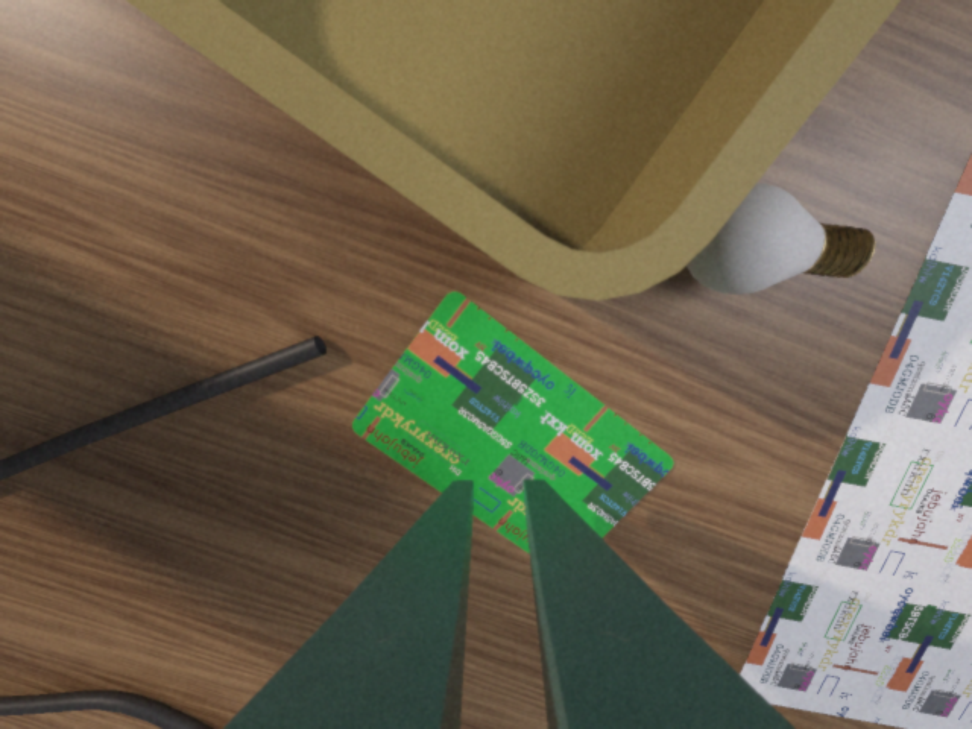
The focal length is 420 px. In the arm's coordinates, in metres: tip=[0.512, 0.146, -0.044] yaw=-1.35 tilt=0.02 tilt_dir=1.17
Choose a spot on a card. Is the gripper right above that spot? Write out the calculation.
Card: pixel (504, 424)
Going straight down, the gripper lands at: (498, 440)
Offset right in the image ≈ 0.002 m
Offset up in the image ≈ 0.005 m
Image right, in the arm's axes = (cos(yaw), sin(yaw)) = (cos(-1.35), sin(-1.35)) = (0.219, -0.976)
Image up, in the arm's axes = (-sin(yaw), cos(yaw)) = (0.976, 0.219)
Move = offset right × image right + offset up × image up = 0.002 × (0.219, -0.976) + 0.005 × (0.976, 0.219) = (0.005, -0.001) m
Target = tip + move = (0.512, 0.146) + (0.005, -0.001) = (0.517, 0.145) m
Length of the move = √(0.005² + (-0.001)²) = 0.005 m
Lined up (within 0.02 m)? 0.005 < 0.02, so yes
